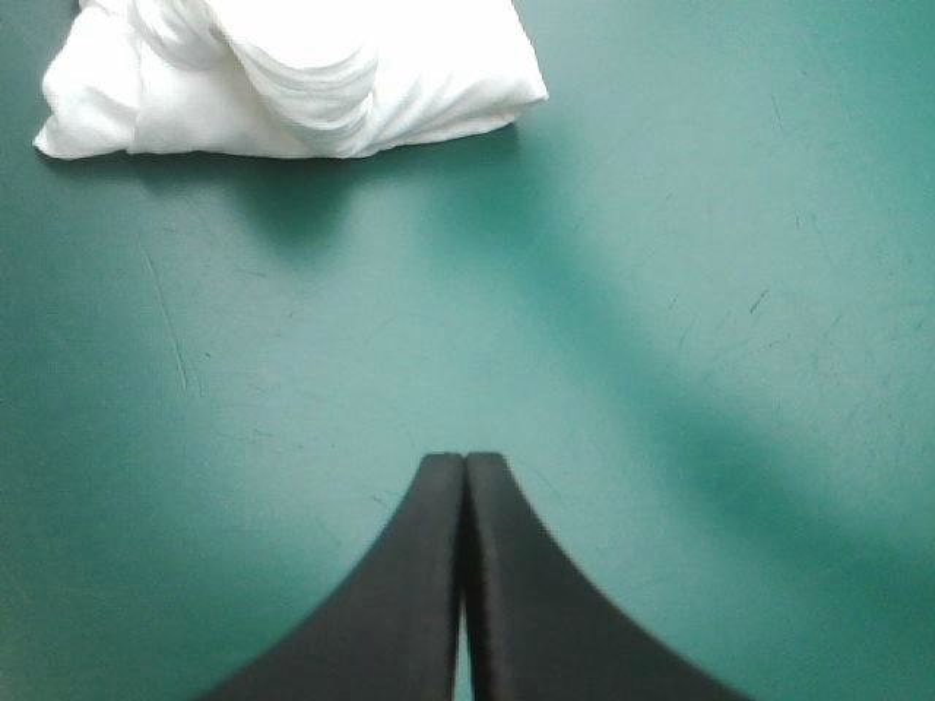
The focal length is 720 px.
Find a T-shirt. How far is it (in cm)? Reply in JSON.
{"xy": [292, 81], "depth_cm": 29.5}
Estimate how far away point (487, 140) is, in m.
0.404
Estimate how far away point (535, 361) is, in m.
0.367
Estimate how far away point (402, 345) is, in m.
0.353
